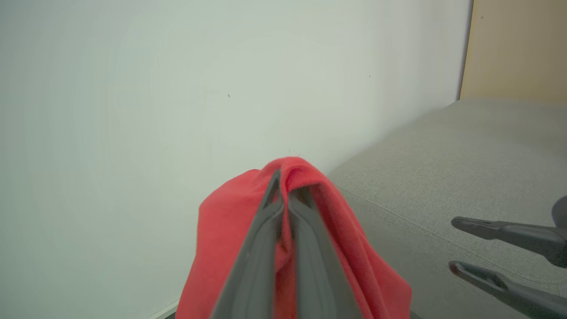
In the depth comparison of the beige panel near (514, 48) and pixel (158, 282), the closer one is pixel (158, 282).
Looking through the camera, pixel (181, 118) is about four hundred ninety-two millimetres away.
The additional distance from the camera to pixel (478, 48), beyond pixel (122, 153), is five hundred fifty-four millimetres.
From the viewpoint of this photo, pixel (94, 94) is three hundred eighty-nine millimetres away.
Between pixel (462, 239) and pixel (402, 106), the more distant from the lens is pixel (402, 106).
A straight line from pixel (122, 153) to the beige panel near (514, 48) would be one thousand five hundred thirty-six millimetres long.
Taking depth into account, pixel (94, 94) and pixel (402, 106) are one thousand one hundred twenty-four millimetres apart.
